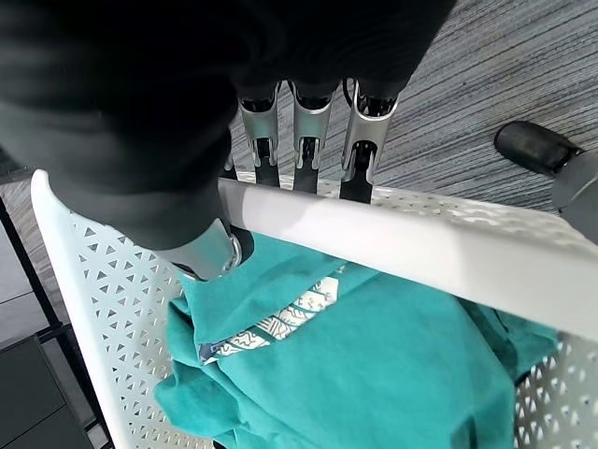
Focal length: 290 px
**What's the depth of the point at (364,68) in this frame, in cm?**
approximately 7.0 cm

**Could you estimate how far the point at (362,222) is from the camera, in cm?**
approximately 7.3 cm

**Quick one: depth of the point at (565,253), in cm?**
approximately 5.6 cm

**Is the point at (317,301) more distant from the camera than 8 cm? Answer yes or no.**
yes

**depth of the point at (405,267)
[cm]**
approximately 6.8 cm

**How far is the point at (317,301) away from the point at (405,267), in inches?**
approximately 3.5 in

